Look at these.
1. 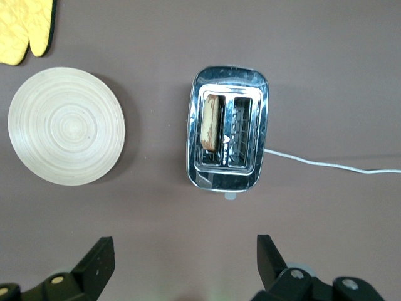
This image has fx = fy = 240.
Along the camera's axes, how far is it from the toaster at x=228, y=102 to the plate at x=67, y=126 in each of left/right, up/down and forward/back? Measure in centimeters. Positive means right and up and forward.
[-41.3, -3.1, 17.0]
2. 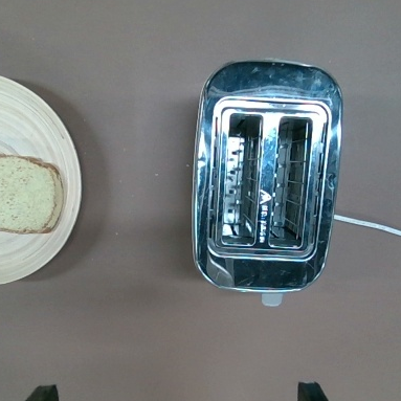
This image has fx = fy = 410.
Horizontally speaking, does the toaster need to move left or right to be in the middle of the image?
left
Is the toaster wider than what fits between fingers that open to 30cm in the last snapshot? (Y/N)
N
